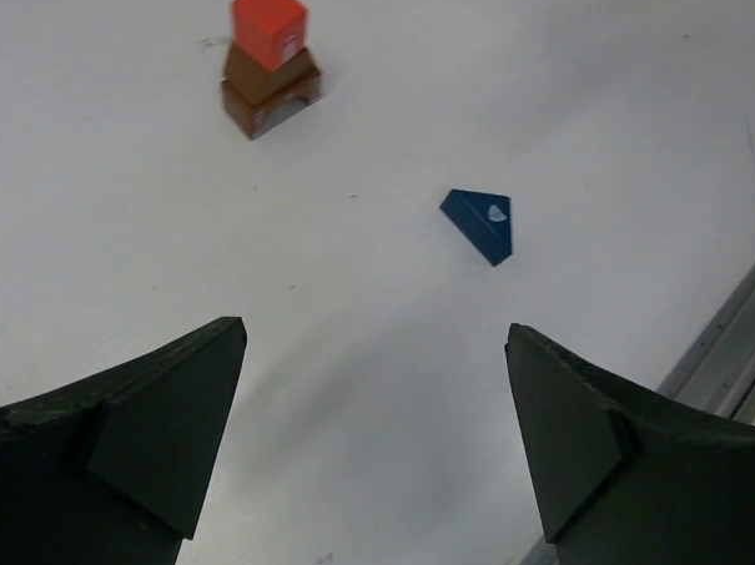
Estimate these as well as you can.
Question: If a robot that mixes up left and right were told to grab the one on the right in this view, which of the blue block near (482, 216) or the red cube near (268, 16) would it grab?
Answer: The red cube.

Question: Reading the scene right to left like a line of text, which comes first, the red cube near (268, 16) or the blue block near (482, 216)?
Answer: The blue block.

